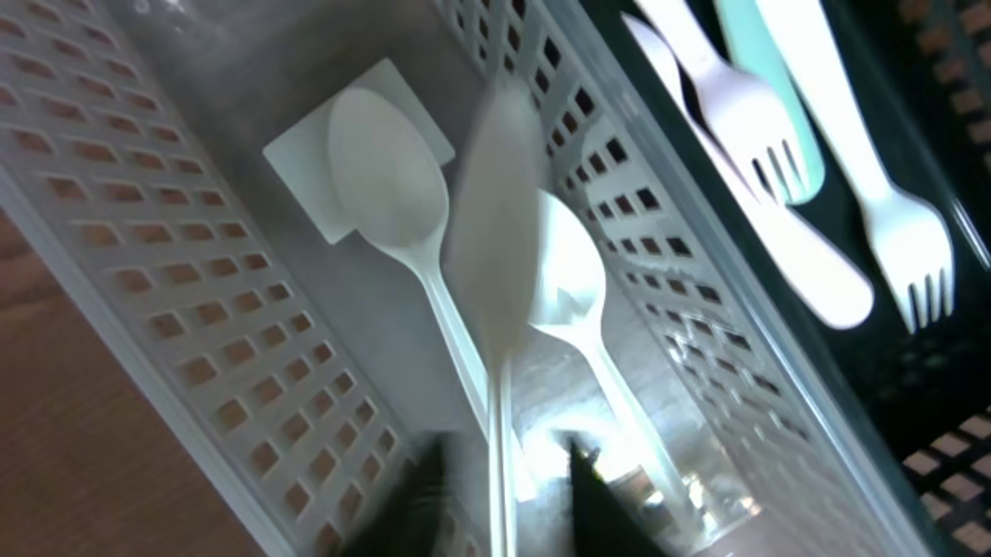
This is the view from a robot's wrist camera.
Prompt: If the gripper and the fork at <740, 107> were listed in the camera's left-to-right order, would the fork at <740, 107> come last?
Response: Yes

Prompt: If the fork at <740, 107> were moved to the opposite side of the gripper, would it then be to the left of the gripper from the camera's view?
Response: Yes

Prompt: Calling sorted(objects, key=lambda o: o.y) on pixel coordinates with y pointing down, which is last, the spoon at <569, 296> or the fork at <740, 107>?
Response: The spoon

